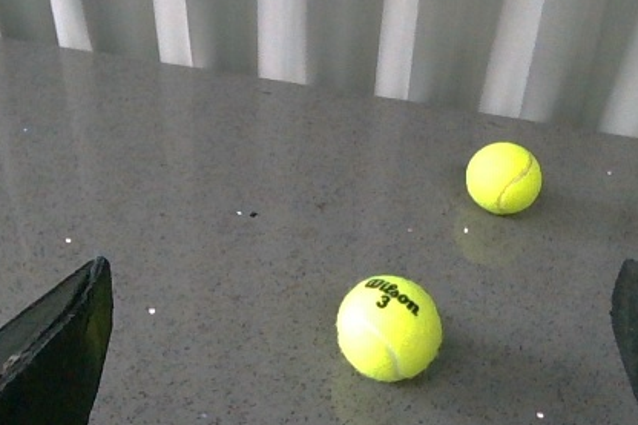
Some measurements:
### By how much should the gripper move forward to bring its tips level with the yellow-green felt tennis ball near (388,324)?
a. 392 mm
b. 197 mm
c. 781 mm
b

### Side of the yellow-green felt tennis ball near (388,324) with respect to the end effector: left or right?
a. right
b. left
a

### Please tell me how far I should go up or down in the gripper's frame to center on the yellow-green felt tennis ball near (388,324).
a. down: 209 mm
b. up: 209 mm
a

